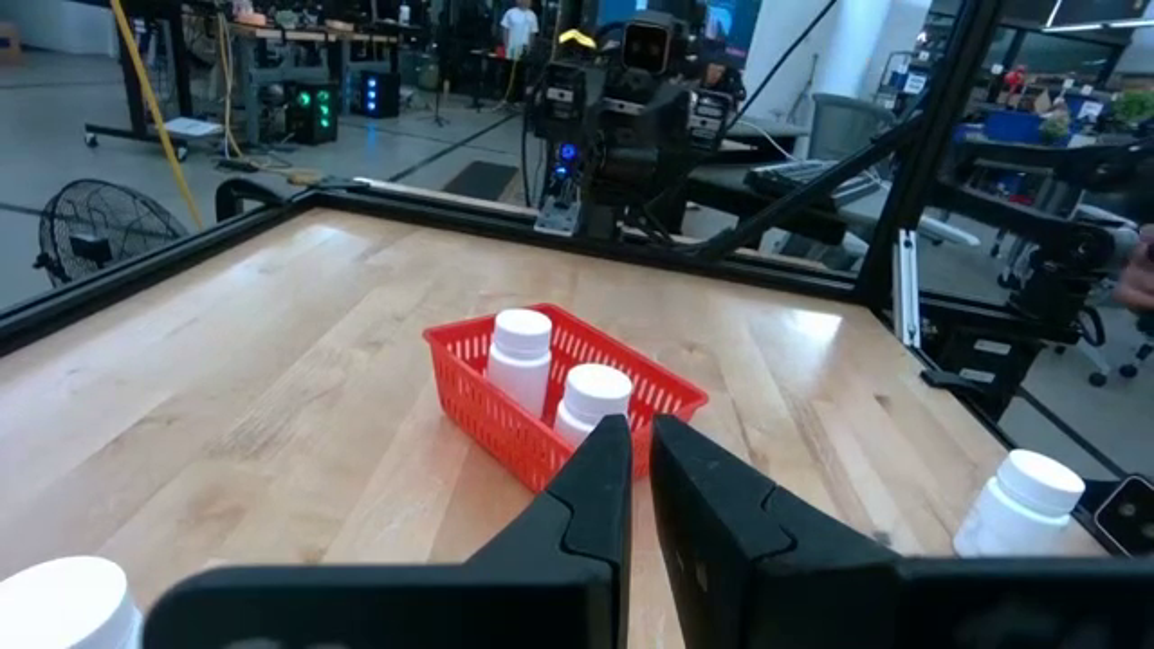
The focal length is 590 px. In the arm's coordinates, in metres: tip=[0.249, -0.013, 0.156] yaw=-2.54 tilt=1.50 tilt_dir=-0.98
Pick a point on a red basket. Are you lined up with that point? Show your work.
Red basket: at (514, 435)
Going straight down, the gripper lands: below the picture
Offset right in the picture: about -0.027 m
Offset up in the picture: about 0.187 m
Picture right, in the arm's axes = (cos(yaw), sin(yaw)) = (cos(-2.54), sin(-2.54)) = (-0.824, -0.566)
Picture up, in the arm's axes = (-sin(yaw), cos(yaw)) = (0.566, -0.824)
Move = offset right * picture right + offset up * picture up = -0.027 * (-0.824, -0.566) + 0.187 * (0.566, -0.824) = (0.128, -0.139) m
Target = tip + move = (0.249, -0.013) + (0.128, -0.139) = (0.377, -0.152) m
Distance to move = sqrt(0.128^2 + (-0.139)^2) = 0.189 m
Lined up (within 0.02 m)? 0.189 >= 0.02, so no
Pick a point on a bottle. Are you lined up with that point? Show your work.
Bottle: at (1016, 521)
Going straight down, the gripper lands: below the picture
Offset right in the picture: about 0.251 m
Offset up in the picture: about 0.157 m
Picture right, in the arm's axes = (cos(yaw), sin(yaw)) = (cos(-2.54), sin(-2.54)) = (-0.824, -0.566)
Picture up, in the arm's axes = (-sin(yaw), cos(yaw)) = (0.566, -0.824)
Move = offset right * picture right + offset up * picture up = 0.251 * (-0.824, -0.566) + 0.157 * (0.566, -0.824) = (-0.118, -0.271) m
Target = tip + move = (0.249, -0.013) + (-0.118, -0.271) = (0.131, -0.284) m
Distance to move = sqrt((-0.118)^2 + (-0.271)^2) = 0.296 m
Lined up (within 0.02 m)? 0.296 >= 0.02, so no
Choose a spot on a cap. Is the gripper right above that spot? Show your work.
Cap: at (1039, 484)
Going straight down, the gripper lands: below the picture
Offset right in the picture: about 0.253 m
Offset up in the picture: about 0.159 m
Picture right, in the arm's axes = (cos(yaw), sin(yaw)) = (cos(-2.54), sin(-2.54)) = (-0.824, -0.566)
Picture up, in the arm's axes = (-sin(yaw), cos(yaw)) = (0.566, -0.824)
Move = offset right * picture right + offset up * picture up = 0.253 * (-0.824, -0.566) + 0.159 * (0.566, -0.824) = (-0.118, -0.274) m
Target = tip + move = (0.249, -0.013) + (-0.118, -0.274) = (0.131, -0.287) m
Distance to move = sqrt((-0.118)^2 + (-0.274)^2) = 0.298 m
Lined up (within 0.02 m)? 0.298 >= 0.02, so no
